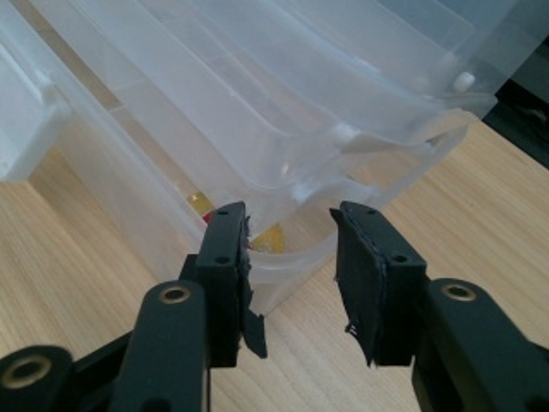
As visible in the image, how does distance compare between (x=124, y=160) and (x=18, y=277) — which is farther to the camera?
(x=18, y=277)

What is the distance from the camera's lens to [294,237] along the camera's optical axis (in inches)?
10.39

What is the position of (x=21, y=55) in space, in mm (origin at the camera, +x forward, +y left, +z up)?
(162, 113, 67)

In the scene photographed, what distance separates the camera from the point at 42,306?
19.4 centimetres

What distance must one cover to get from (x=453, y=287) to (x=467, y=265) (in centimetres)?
25.5

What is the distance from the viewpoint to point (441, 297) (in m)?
0.067

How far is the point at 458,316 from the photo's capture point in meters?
0.062

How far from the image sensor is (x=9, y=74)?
0.176 metres

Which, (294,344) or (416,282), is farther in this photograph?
(294,344)

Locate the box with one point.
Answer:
(302, 249)

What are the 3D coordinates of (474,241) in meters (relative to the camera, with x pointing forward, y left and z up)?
(0.312, -0.164, -0.029)

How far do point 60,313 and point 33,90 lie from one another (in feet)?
0.375

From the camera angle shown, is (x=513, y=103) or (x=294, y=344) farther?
(x=513, y=103)

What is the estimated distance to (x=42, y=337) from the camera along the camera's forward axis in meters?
0.186

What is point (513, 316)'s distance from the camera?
0.913 feet

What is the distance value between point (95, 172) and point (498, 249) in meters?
0.312

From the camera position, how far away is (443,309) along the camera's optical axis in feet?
0.210

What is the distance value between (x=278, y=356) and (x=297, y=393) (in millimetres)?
22
